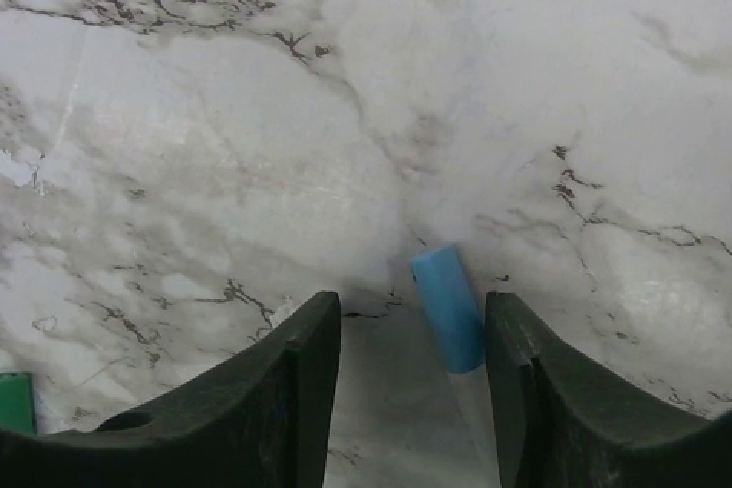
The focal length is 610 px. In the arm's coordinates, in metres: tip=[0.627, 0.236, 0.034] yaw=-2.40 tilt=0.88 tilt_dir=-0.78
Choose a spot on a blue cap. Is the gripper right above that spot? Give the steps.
Blue cap: at (439, 275)
Going straight down, the gripper lands at: (415, 299)
Offset right in the picture ≈ 0.007 m
Offset up in the picture ≈ 0.006 m
Picture right, in the arm's axes = (cos(yaw), sin(yaw)) = (cos(-2.40), sin(-2.40)) = (-0.737, -0.675)
Picture up, in the arm's axes = (-sin(yaw), cos(yaw)) = (0.675, -0.737)
Move = offset right × picture right + offset up × picture up = 0.007 × (-0.737, -0.675) + 0.006 × (0.675, -0.737) = (-0.001, -0.009) m
Goal = tip + move = (0.627, 0.236) + (-0.001, -0.009) = (0.626, 0.227) m
Distance to move = √((-0.001)² + (-0.009)²) = 0.009 m
Lined up (within 0.02 m)? 0.009 < 0.02, so yes
